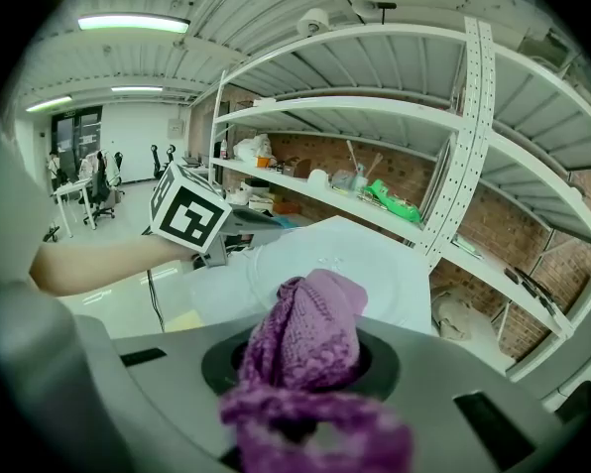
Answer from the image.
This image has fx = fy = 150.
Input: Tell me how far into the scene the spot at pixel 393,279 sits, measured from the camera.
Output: 8.8 inches
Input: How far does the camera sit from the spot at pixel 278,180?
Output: 32.2 inches
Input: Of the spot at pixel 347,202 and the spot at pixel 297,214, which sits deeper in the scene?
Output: the spot at pixel 297,214
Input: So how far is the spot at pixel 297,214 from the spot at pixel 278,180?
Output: 31.1 inches
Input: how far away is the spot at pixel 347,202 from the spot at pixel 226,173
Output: 102.9 inches
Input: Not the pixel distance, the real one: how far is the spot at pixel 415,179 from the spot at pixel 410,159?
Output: 6.2 inches
